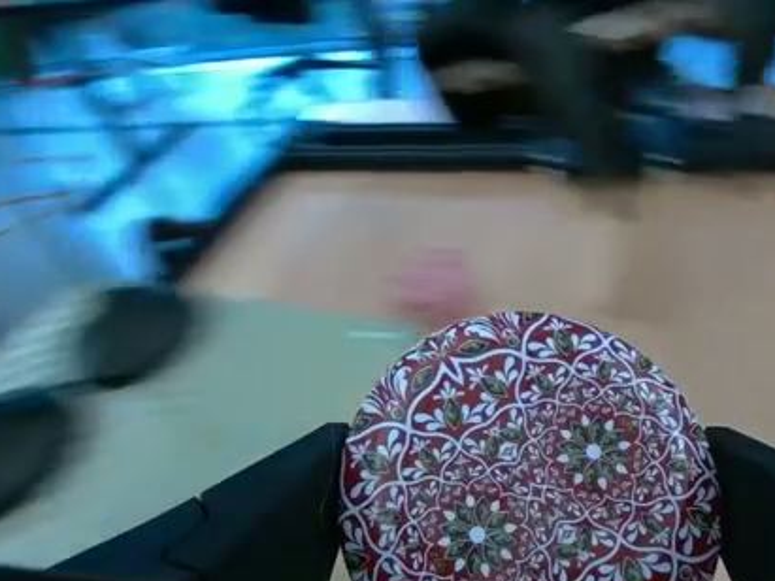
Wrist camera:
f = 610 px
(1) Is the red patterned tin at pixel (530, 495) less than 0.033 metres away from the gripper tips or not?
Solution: Yes.
